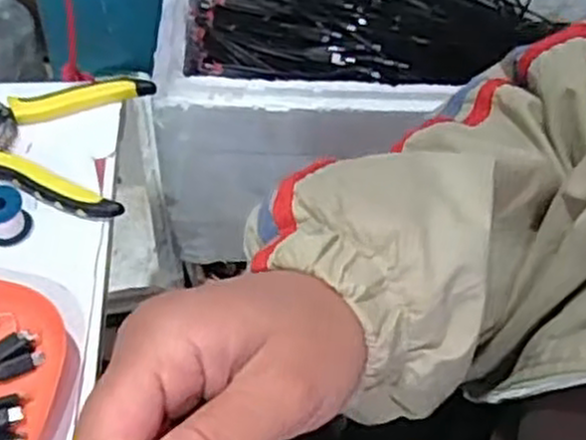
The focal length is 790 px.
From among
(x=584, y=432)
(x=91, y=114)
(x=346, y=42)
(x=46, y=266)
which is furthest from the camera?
(x=346, y=42)

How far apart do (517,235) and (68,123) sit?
0.338 m

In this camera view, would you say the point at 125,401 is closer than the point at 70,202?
Yes

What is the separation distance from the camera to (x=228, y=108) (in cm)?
60.0

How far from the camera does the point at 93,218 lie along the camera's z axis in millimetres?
497

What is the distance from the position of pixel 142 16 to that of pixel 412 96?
452mm

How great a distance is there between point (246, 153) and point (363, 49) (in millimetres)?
141

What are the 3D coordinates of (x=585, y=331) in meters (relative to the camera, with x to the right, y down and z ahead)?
(0.105, 0.040, 0.290)

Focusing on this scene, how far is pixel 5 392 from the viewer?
42.2cm

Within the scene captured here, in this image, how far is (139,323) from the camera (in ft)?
0.778

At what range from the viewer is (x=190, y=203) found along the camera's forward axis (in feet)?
2.261

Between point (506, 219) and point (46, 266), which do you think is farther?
point (46, 266)

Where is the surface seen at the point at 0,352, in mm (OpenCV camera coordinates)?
(-164, 75, 435)

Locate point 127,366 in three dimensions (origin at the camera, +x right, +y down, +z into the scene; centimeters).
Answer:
(-4.9, 4.4, 23.1)

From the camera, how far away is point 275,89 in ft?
1.978

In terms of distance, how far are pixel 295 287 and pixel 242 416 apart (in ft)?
0.181

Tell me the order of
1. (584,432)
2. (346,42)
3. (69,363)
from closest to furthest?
(584,432) → (69,363) → (346,42)

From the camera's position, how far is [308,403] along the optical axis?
9.60 inches

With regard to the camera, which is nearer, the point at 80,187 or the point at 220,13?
the point at 80,187

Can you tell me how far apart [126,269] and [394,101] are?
1.917 ft

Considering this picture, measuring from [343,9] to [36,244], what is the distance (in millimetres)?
366

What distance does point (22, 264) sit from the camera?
48.2cm

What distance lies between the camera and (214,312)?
239mm
